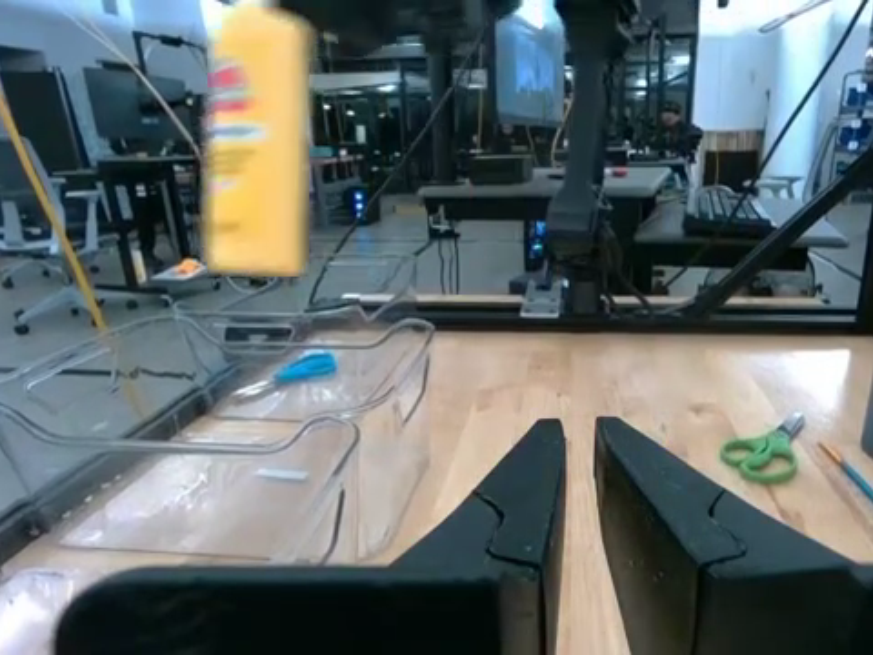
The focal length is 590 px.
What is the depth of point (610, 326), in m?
0.765
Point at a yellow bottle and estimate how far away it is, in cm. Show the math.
Pixel: (264, 42)
Edges: (207, 139), (306, 142)
Span in the image = √((306 - 207)² + (142 - 139)²) = 99 px
Actual span ≈ 4.9 cm
Distance = focal length · actual span / span in the image = 590 · 4.9 / 99 = 29.2 cm
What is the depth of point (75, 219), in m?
3.695
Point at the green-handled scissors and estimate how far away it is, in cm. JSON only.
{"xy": [750, 453], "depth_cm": 46.5}
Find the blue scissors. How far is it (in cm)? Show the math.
Pixel: (313, 366)
Edges: (237, 390), (332, 360)
Span in the image = √((332 - 237)² + (390 - 360)²) = 100 px
Actual span ≈ 10.1 cm
Distance = focal length · actual span / span in the image = 590 · 10.1 / 100 = 59.6 cm
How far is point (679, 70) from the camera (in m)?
4.431
